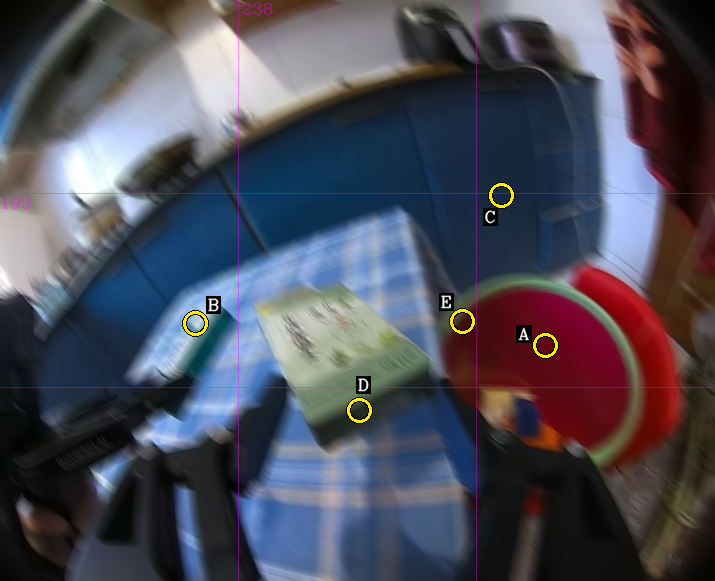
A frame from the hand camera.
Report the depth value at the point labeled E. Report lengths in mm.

The picture puts the point labeled E at a depth of 304 mm.

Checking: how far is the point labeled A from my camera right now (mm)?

In camera coordinates, the point labeled A has a depth of 324 mm.

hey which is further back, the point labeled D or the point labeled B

Between the point labeled D and the point labeled B, the greater distance from the camera belongs to the point labeled B.

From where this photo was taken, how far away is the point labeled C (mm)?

The distance from the camera to the point labeled C is 675 mm.

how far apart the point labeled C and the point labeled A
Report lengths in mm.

A straight line from the point labeled C to the point labeled A would be 542 mm long.

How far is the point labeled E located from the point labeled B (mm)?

The distance of the point labeled E from the point labeled B is about 275 mm.

